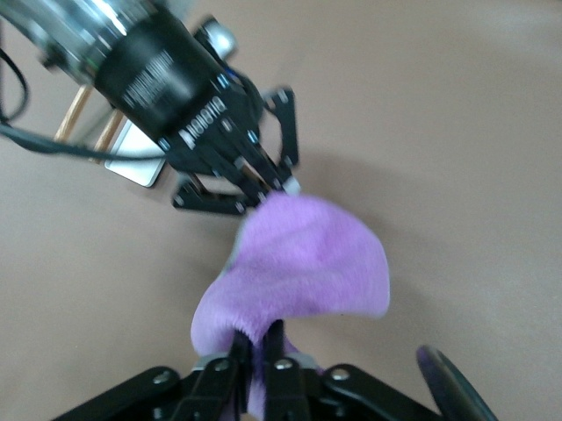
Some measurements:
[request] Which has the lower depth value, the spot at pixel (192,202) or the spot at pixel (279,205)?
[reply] The spot at pixel (279,205)
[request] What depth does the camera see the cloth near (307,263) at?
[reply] Approx. 189 millimeters
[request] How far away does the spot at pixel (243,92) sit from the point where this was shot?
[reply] Approx. 222 millimeters
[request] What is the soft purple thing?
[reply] A cloth or small towel
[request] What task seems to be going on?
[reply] Two robot grippers seem to be handling a piece of fabric together, perhaps to fold it or pass it over.
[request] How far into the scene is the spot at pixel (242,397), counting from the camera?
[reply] Approx. 126 millimeters
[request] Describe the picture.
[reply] A purple cloth is held between a black gripper at the bottom and another robot arm's gripper above it, over a plain beige-brown surface.
